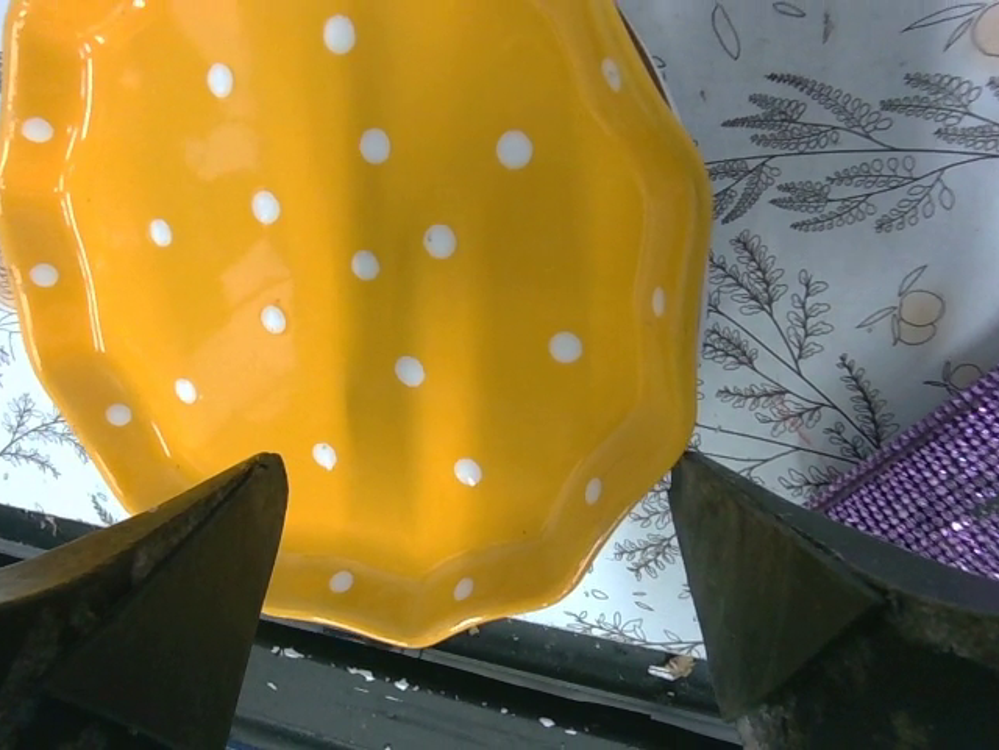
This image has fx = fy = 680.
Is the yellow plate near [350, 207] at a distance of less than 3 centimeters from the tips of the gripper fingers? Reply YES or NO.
NO
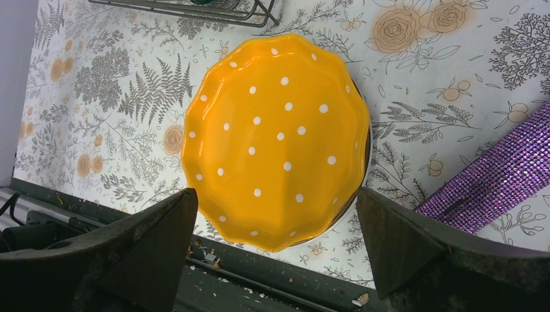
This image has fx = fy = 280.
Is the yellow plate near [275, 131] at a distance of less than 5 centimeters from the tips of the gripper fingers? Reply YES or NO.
NO
